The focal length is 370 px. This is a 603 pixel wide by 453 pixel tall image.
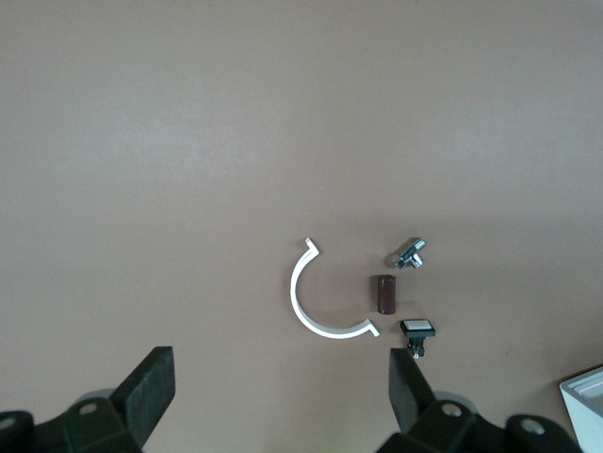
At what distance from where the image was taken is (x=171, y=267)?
60.2 cm

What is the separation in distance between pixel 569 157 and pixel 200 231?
0.619 metres

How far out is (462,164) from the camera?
1.943ft

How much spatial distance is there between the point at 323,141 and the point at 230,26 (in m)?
0.222

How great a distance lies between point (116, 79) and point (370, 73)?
0.393 metres

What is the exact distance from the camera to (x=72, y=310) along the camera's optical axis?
0.607 metres

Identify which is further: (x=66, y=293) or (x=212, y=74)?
(x=66, y=293)

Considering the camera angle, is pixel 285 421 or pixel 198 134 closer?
pixel 198 134

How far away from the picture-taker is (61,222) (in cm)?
58.5

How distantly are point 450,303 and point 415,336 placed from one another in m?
0.088

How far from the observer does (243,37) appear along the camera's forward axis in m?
0.553

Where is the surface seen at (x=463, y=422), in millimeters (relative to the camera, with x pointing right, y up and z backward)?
(43, -52, -99)

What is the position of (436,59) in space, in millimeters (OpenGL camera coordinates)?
(207, 267, -567)

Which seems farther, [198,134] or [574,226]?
[574,226]

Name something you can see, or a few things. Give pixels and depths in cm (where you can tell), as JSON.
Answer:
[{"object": "brown block", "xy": [385, 293], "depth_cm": 59.7}, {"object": "white cap", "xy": [416, 330], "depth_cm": 60.2}, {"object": "white half ring", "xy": [295, 304]}]

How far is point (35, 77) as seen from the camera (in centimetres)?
55.2

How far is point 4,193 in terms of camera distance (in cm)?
57.5

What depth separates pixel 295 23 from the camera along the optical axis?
1.813 feet
